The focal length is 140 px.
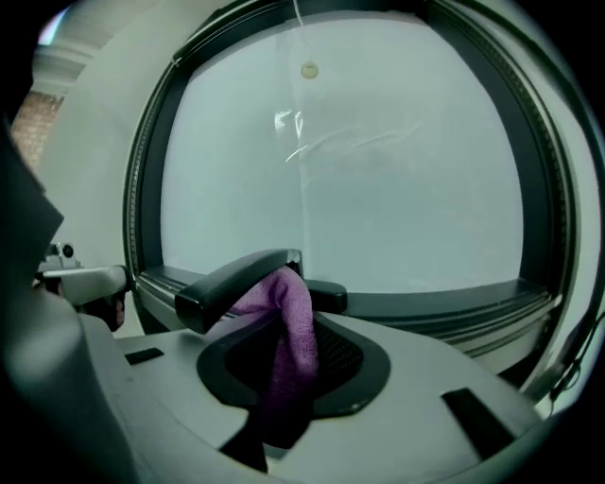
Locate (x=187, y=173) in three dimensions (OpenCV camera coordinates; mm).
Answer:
(-259, -150, 252)

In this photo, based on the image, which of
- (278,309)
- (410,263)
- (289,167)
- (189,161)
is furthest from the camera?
(189,161)

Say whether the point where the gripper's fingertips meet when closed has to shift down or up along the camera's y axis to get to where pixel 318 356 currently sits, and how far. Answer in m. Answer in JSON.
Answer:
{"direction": "down", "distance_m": 0.029}

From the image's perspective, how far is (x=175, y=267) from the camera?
296mm

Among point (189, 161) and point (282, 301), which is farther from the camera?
point (189, 161)

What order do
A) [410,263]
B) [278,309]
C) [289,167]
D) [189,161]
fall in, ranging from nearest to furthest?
[278,309] < [410,263] < [289,167] < [189,161]

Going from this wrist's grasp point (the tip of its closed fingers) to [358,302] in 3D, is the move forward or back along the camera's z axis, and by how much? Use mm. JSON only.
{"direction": "forward", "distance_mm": 43}

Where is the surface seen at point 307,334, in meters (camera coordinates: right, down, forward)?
(0.003, 0.064, 0.087)

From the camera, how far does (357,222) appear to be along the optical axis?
0.170 metres

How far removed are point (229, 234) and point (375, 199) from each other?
0.228 metres

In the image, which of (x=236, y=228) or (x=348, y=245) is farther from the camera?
(x=236, y=228)

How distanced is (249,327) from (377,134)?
0.794 feet

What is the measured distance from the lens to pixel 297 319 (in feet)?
0.295

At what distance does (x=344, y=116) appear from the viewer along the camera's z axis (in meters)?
0.159

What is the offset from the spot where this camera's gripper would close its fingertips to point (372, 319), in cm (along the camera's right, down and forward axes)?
(7.4, 2.4, 1.3)

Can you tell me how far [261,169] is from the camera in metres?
0.200

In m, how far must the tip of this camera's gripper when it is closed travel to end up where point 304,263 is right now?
0.090

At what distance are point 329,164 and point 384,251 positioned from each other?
0.431 ft

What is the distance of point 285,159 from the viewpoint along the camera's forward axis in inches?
7.40

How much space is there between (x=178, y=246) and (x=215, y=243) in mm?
147

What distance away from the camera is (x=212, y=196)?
233mm

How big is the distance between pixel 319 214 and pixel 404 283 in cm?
14.2

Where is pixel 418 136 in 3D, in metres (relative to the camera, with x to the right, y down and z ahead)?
(0.154, -0.138, 0.134)

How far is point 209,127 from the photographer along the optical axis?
0.226m

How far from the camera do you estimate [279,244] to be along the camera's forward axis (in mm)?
201

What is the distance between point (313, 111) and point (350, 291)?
0.265m

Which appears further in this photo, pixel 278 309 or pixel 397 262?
pixel 397 262
